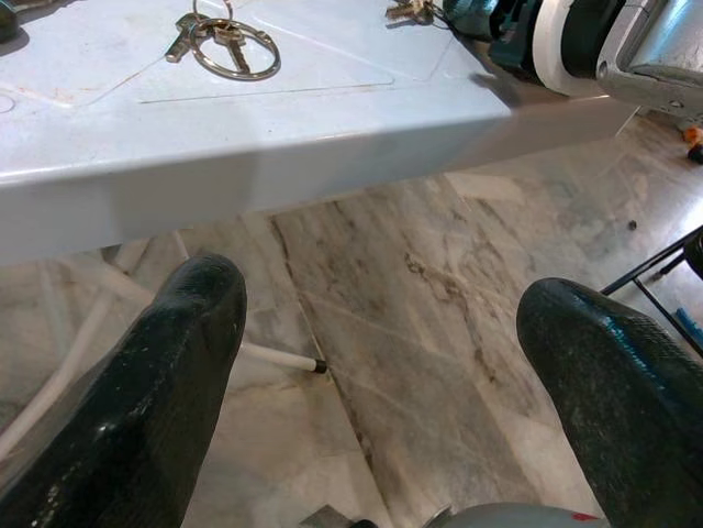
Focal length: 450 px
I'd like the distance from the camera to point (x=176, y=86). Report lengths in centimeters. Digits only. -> 18.8
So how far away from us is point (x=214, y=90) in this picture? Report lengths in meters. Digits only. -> 0.192
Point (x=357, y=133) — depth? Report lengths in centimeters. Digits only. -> 19.5
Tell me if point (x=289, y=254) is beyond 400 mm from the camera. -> Yes
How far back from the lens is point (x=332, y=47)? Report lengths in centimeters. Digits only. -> 24.3
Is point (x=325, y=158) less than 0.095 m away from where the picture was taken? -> No
